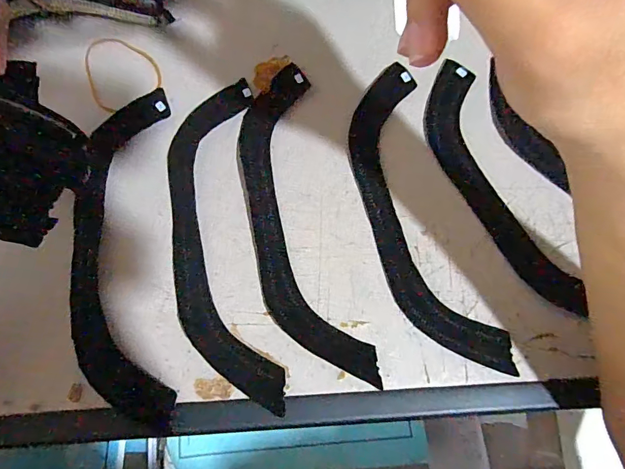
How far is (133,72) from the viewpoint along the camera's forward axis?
11.61 inches

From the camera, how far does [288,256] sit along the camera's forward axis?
0.892 ft

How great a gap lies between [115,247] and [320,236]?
136 mm

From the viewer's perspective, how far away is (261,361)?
0.26 m

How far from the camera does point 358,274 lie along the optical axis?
27.8 cm

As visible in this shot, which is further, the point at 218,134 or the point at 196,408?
the point at 218,134

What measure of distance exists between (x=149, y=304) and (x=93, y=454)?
0.15 m

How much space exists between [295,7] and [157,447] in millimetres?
376

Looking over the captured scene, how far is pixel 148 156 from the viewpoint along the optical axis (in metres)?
0.28

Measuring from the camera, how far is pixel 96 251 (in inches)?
10.16

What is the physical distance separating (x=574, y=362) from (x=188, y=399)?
9.64 inches

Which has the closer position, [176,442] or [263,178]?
[263,178]

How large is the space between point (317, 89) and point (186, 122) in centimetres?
9.9

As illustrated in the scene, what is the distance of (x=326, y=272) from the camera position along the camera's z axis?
0.901 feet

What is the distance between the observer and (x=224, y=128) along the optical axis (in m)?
0.29

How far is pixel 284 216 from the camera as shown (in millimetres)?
280

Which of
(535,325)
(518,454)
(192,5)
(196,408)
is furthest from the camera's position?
(518,454)

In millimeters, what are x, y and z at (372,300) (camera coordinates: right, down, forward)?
(40, 44, 274)

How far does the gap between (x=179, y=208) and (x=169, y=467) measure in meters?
0.20

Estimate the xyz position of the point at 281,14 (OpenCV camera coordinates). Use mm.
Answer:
(-25, -173, 320)

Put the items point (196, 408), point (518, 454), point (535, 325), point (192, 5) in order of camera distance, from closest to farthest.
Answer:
point (196, 408) < point (535, 325) < point (192, 5) < point (518, 454)

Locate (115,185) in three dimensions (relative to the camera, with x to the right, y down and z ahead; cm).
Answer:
(-13.3, -3.3, 26.9)

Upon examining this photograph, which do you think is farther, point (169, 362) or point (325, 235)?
point (325, 235)
